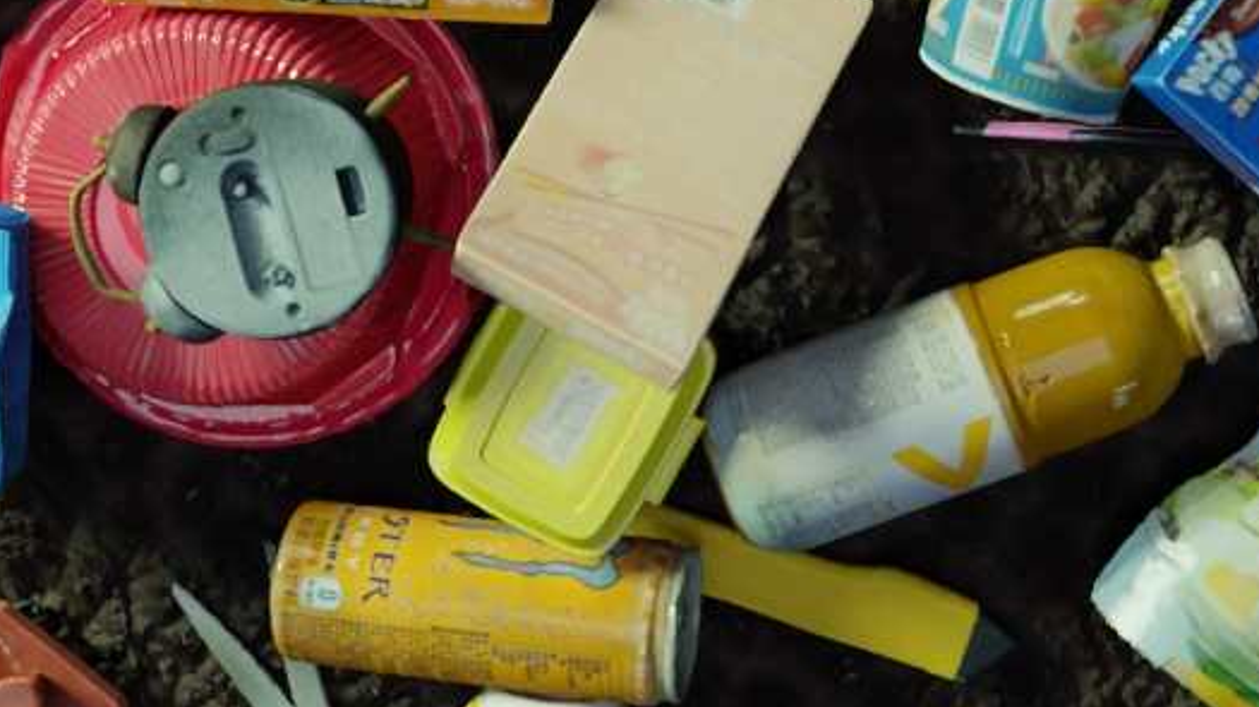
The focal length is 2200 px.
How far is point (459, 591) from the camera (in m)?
0.750
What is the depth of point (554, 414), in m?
0.723
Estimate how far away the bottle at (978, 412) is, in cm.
75.9
